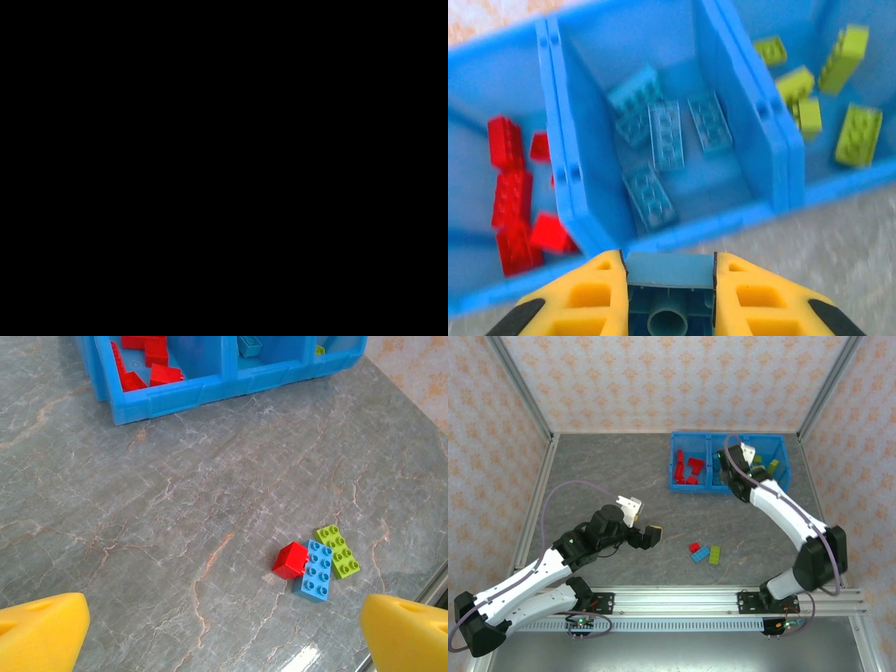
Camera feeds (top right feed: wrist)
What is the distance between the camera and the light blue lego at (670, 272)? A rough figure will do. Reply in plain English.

Roughly 77 millimeters from the viewpoint.

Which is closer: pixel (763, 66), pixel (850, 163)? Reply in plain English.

Closer: pixel (763, 66)

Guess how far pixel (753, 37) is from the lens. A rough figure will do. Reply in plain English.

Its depth is about 344 millimeters.

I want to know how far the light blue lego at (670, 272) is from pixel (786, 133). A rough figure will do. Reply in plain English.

Best guess: 143 millimeters.

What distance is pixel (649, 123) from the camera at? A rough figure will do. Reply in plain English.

303 millimeters or so.

